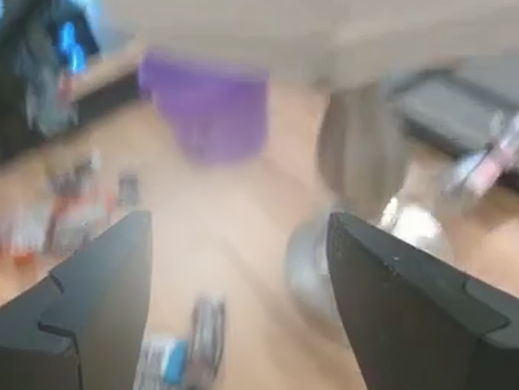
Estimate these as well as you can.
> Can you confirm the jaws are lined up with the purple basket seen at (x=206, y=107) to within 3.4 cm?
No.
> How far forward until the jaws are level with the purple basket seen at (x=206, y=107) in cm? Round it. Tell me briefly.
39 cm along the approach axis.
